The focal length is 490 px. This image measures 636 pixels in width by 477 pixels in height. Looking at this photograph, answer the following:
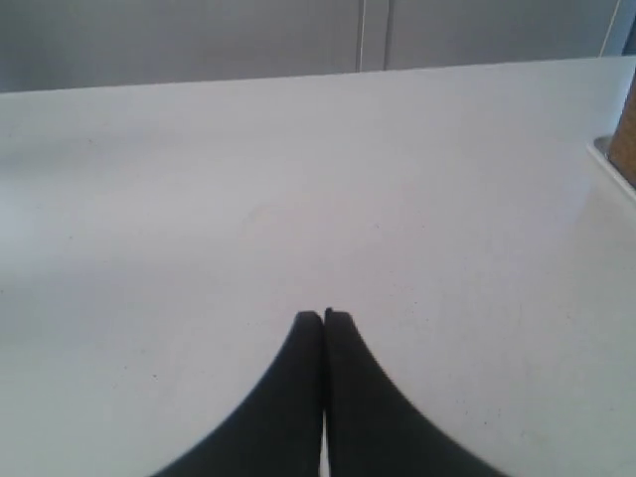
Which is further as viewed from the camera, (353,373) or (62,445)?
(62,445)

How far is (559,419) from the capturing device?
273 millimetres

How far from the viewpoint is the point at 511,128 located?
59.0 cm

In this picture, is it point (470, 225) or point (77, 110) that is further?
point (77, 110)

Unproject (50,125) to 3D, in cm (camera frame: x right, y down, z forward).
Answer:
(-32.5, -11.1, 60.4)

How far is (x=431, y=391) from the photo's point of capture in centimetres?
28.8

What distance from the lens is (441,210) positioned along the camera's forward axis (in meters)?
0.447

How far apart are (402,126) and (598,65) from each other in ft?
1.303

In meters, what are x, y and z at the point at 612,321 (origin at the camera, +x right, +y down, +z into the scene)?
(0.200, 0.071, 0.333)

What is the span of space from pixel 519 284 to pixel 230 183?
0.280 meters

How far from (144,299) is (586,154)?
0.467 metres

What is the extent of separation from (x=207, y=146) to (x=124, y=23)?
389 millimetres

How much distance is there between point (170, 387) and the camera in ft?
0.953

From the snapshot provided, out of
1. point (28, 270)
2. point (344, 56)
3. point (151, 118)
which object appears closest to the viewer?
point (28, 270)

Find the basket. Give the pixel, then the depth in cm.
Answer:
(626, 149), 45.4 cm

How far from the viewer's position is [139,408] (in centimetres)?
27.9

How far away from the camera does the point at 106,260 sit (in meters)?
0.388

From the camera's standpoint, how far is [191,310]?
0.342 meters
